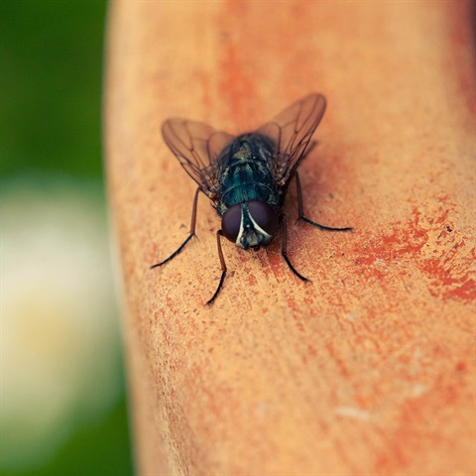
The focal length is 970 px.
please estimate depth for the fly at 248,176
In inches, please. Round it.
2 inches.
